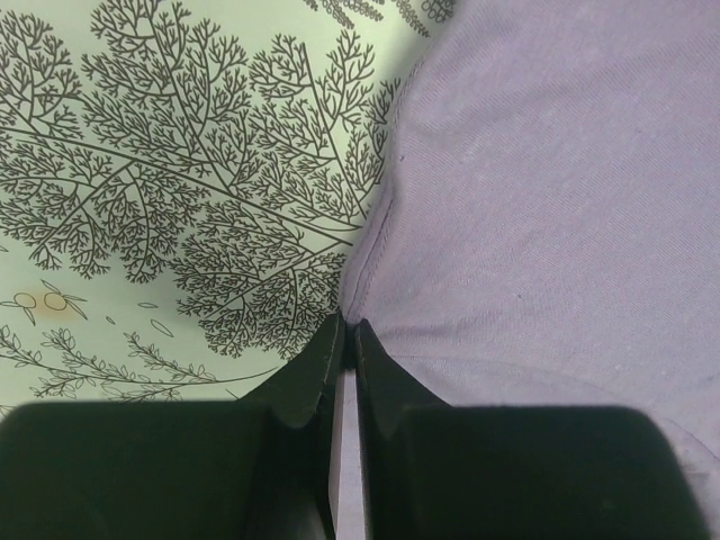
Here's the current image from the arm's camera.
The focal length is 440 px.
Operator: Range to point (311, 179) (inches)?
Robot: 4.9 inches
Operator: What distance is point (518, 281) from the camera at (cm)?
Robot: 14.9 centimetres
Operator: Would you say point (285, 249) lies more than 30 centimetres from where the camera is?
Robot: no
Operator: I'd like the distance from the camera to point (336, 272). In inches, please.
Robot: 5.6 inches
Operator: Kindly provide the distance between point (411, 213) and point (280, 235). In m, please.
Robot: 0.040 metres
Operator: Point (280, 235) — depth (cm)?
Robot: 13.3 centimetres
